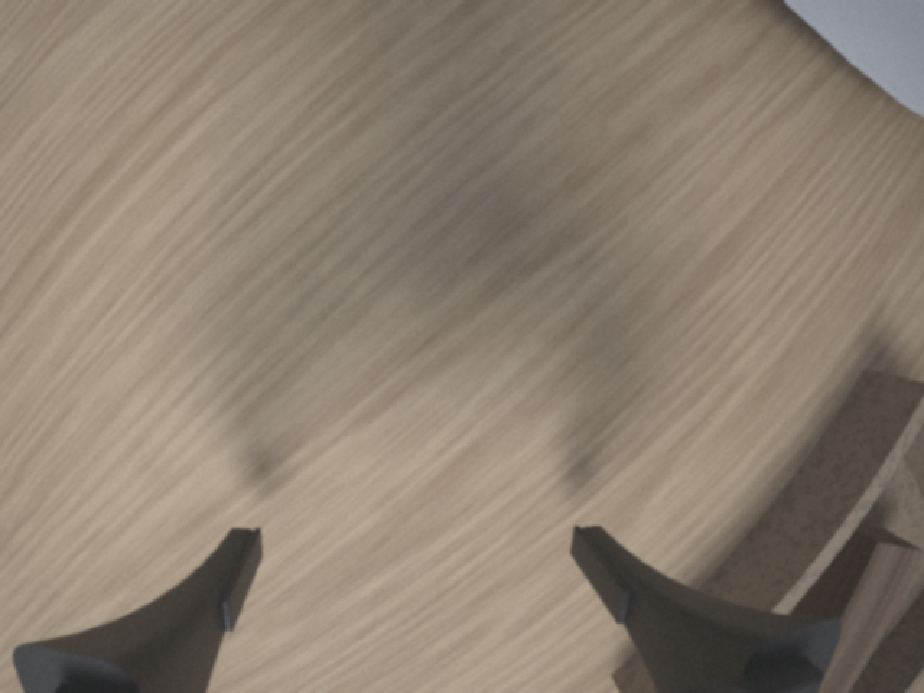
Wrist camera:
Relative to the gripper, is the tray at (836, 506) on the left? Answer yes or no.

no

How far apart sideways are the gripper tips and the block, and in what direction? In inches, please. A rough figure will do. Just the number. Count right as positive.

+5

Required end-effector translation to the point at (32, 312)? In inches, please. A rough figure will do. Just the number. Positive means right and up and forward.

(-4, +2, +1)

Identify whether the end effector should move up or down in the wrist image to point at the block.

down

